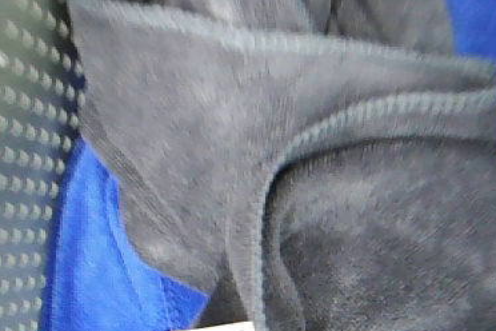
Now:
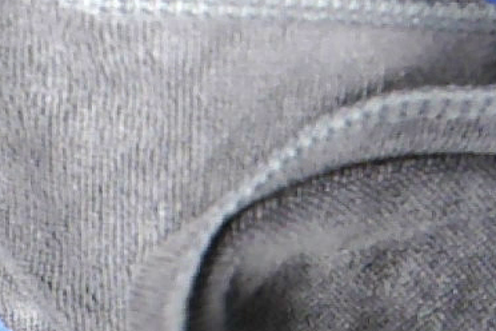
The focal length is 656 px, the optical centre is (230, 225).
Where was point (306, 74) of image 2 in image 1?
[352, 87]
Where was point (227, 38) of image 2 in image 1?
[310, 65]
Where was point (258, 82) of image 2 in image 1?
[325, 90]
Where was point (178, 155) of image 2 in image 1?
[276, 130]
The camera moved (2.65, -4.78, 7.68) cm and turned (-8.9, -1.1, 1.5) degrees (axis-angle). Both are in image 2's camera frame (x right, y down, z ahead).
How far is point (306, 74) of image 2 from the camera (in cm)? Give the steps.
Same point in image 1: (352, 87)
Lens distortion: small
Corrected for the turn = (352, 87) rotated by (8.9, 1.1, -1.5) degrees = (366, -28)
Disparity in y = -28 - 74 = -102 px
Pixels from centre = -28 - 225 = -253 px
Depth = (focal length × move down - pixels from centre × move ahead) / disparity = (656 × (-4.78) - (-253) × 7.68) / (-102) = (-3135.68 - (-1943.04)) / (-102) = -1192.64 / (-102) = 11.7 cm
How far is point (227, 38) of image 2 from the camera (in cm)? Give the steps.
Same point in image 1: (310, 65)
Lens distortion: small
Corrected for the turn = (310, 65) rotated by (8.9, 1.1, -1.5) degrees = (322, -51)
Disparity in x = 322 - 227 = 95 px
Pixels from centre = 322 - 230 = 92 px
Depth = (focal length × move right - pixels from centre × move ahead) / disparity = (656 × 2.65 - 92 × 7.68) / 95 = (1738.4 - 706.56) / 95 = 1031.84 / 95 = 10.9 cm
